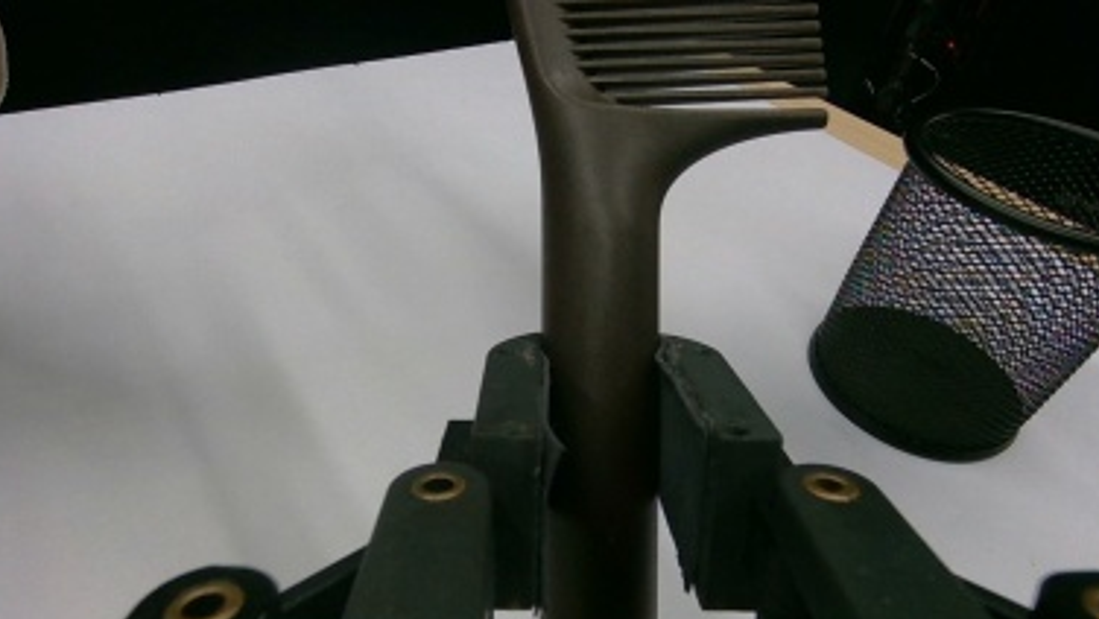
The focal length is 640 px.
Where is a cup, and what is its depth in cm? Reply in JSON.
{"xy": [1009, 264], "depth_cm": 18.1}
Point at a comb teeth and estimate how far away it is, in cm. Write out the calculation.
Pixel: (673, 51)
Edge pixels: (577, 52), (819, 52)
Span in the image = 819 - 577 = 242 px
Actual span ≈ 3.5 cm
Depth = focal length * actual span / span in the image = 640 * 3.5 / 242 = 9.3 cm
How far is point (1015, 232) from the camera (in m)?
0.175
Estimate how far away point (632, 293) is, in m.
0.083
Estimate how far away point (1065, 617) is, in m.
0.053
